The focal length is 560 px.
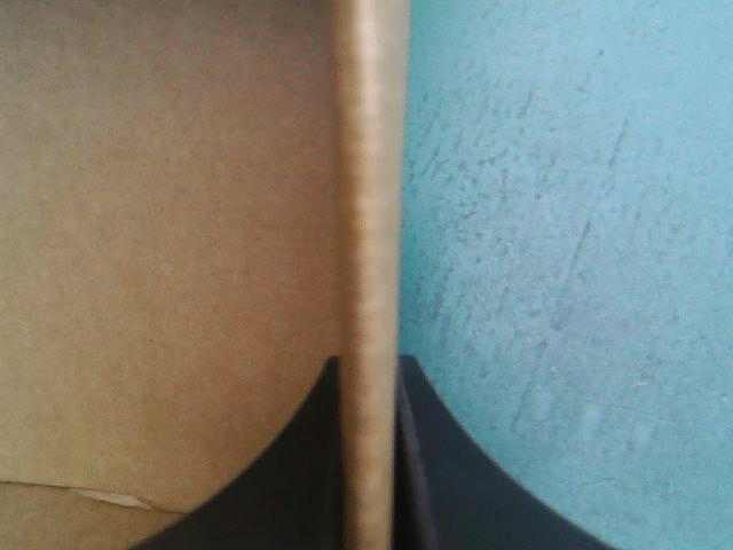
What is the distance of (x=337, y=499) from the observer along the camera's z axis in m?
0.072

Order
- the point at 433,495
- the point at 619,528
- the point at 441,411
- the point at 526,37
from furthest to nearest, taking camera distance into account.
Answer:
the point at 526,37
the point at 619,528
the point at 441,411
the point at 433,495

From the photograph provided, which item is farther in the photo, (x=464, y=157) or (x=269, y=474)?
(x=464, y=157)

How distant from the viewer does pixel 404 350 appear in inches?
9.95

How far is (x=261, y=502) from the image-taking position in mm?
68

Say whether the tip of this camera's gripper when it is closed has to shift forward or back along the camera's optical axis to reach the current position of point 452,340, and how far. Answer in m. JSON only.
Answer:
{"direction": "forward", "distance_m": 0.129}

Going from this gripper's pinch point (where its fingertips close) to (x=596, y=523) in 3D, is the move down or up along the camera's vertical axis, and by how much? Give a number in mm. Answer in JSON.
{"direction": "down", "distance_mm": 78}

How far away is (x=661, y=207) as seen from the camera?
0.258 m

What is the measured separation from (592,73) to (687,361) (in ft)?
0.461

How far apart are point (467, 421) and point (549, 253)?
83mm

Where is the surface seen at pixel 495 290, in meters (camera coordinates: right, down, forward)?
(0.059, 0.019, 0.256)

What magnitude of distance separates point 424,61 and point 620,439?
0.650 ft

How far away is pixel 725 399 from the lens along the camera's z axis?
23.5 cm

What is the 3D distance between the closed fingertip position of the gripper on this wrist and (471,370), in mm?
134

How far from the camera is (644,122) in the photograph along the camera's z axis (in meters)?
0.269

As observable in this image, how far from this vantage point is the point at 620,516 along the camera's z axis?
229 millimetres

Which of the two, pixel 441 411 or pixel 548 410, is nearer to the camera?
pixel 441 411

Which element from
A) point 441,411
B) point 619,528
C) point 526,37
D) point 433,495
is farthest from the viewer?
point 526,37

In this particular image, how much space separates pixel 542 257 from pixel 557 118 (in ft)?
0.230

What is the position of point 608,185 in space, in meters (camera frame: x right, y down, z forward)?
(0.113, -0.029, 0.264)

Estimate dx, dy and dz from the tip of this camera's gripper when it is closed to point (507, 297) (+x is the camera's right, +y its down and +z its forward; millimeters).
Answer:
(63, -10, 132)

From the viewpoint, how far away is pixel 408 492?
77 millimetres

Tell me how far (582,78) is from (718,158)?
0.235 feet

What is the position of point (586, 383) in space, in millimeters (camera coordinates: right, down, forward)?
(94, 57, 242)

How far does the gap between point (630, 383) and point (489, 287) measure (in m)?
0.070

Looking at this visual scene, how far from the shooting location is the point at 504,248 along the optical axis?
260mm

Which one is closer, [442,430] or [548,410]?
[442,430]
